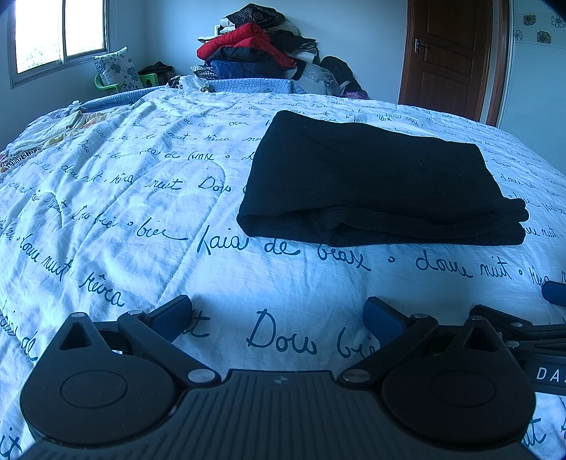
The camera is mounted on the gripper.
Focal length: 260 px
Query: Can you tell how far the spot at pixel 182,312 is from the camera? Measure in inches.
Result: 5.2 inches
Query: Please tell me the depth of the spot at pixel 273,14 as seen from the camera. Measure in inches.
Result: 59.7 inches
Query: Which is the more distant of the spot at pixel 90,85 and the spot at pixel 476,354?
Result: the spot at pixel 90,85
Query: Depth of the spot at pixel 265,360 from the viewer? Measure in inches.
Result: 5.0 inches
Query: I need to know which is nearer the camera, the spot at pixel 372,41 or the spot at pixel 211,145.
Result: the spot at pixel 211,145
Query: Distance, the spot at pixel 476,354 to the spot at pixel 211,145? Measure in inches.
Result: 13.8 inches
